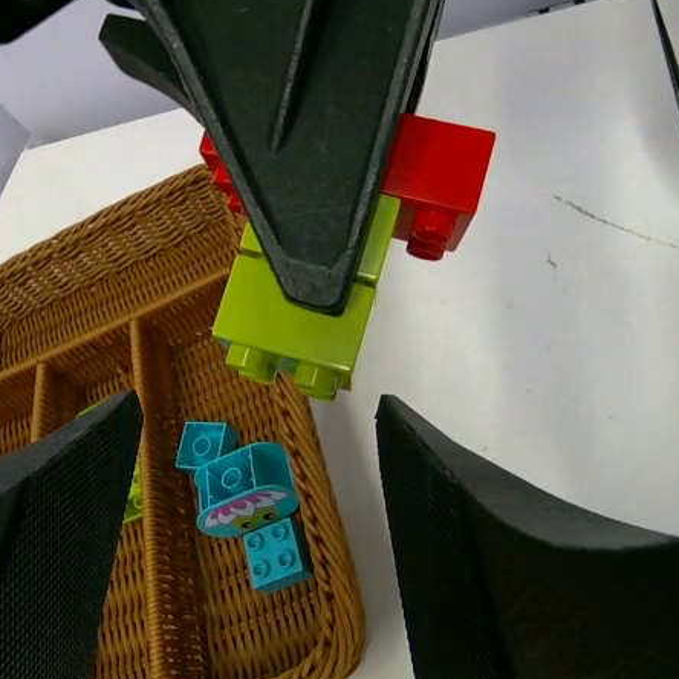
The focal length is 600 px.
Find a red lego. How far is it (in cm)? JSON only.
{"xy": [439, 158], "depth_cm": 13.0}
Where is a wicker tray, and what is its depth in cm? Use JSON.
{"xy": [187, 624], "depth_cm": 33.5}
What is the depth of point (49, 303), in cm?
56.1
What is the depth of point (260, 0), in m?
0.128
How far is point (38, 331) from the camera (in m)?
0.550
